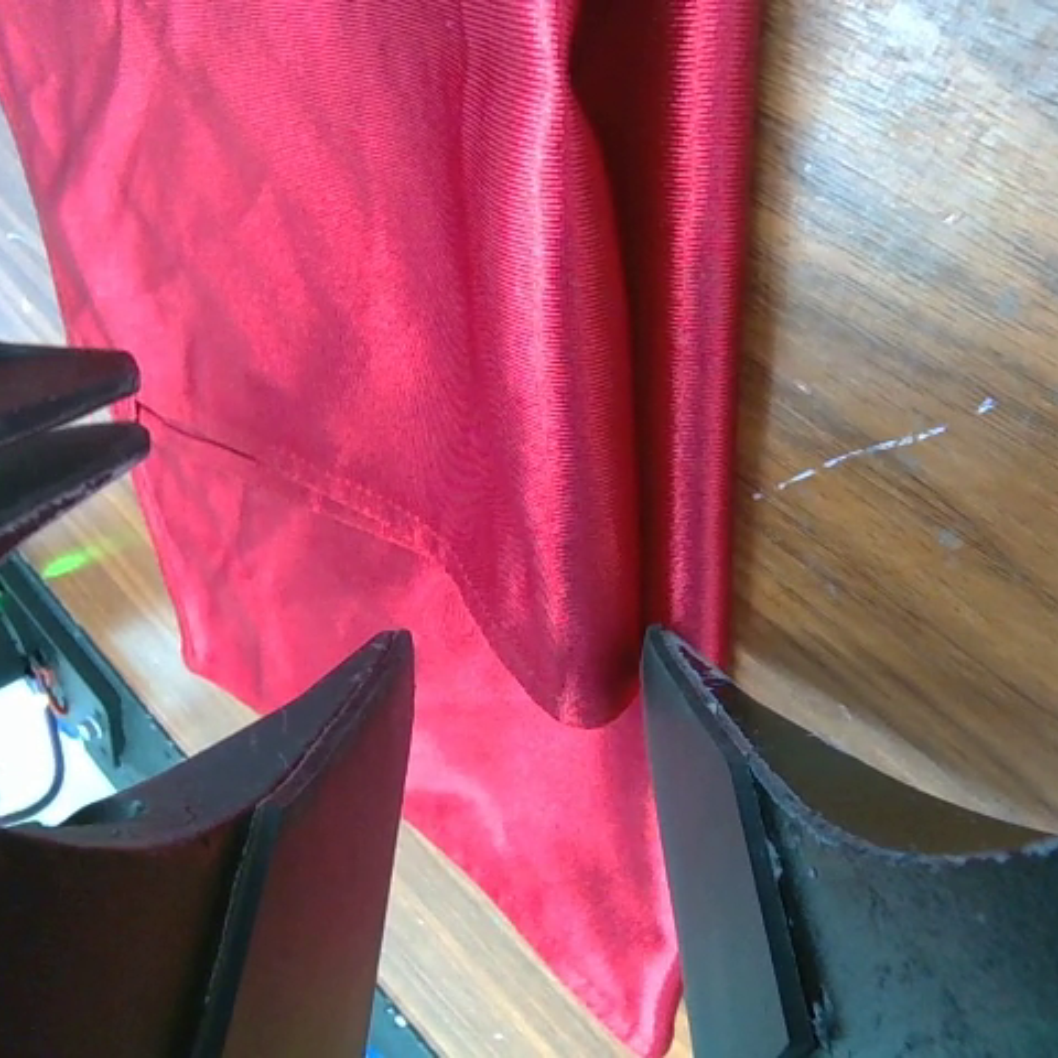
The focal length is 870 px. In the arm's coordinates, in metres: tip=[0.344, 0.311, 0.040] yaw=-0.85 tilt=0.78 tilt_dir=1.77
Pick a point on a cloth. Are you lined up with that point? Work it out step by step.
Cloth: at (411, 247)
Spot straight below the gripper: (558, 624)
Offset right in the picture ≈ -0.047 m
Offset up in the picture ≈ 0.057 m
Picture right, in the arm's axes = (cos(yaw), sin(yaw)) = (cos(-0.85), sin(-0.85)) = (0.660, -0.751)
Picture up, in the arm's axes = (-sin(yaw), cos(yaw)) = (0.751, 0.660)
Move = offset right × picture right + offset up × picture up = -0.047 × (0.660, -0.751) + 0.057 × (0.751, 0.660) = (0.012, 0.073) m
Goal = tip + move = (0.344, 0.311) + (0.012, 0.073) = (0.356, 0.384) m
Distance to move = √(0.012² + 0.073²) = 0.074 m
Lined up (within 0.02 m)? 0.074 ≥ 0.02, so no
